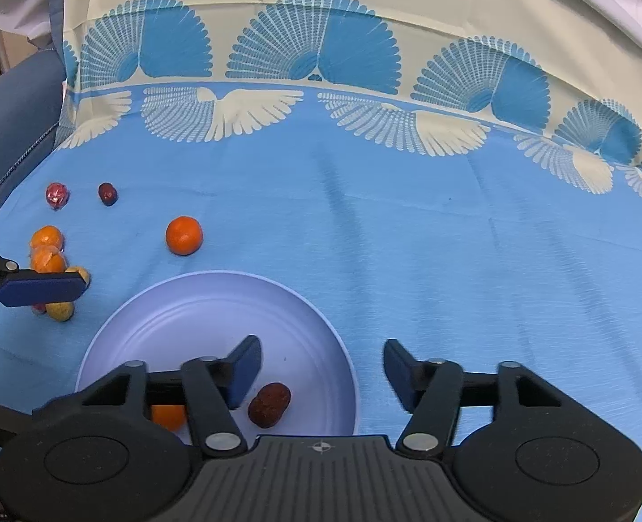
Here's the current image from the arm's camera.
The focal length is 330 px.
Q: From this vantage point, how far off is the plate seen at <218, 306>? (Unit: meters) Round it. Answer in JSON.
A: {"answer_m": 0.25}
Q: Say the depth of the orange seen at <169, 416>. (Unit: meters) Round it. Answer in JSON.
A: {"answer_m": 0.17}
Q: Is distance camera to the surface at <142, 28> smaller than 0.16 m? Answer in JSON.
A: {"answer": false}
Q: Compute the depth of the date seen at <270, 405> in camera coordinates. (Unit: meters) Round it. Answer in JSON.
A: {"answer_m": 0.19}
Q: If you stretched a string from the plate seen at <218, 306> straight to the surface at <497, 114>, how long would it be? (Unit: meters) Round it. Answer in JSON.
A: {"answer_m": 0.55}
